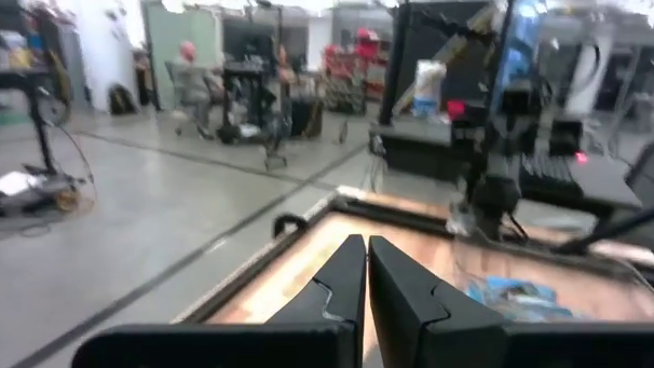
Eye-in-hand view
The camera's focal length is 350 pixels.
Prompt: Check whether the spot at pixel (106, 304) lies at a greater depth than the spot at pixel (206, 33).
Response: no

Prompt: Which has the larger distance to the camera, the spot at pixel (341, 310) or the spot at pixel (159, 186)?
Response: the spot at pixel (159, 186)

Prompt: Camera distance of the spot at pixel (108, 33)? A rough figure will do. Write numbers in words.
Response: three hundred ninety centimetres

Prompt: Between the spot at pixel (576, 259) and the spot at pixel (140, 79), what's closest to the camera?
Response: the spot at pixel (576, 259)

Prompt: The spot at pixel (159, 186) from the spot at pixel (206, 33), distance? A rough figure will do. Write numbers in words.
Response: two hundred five centimetres

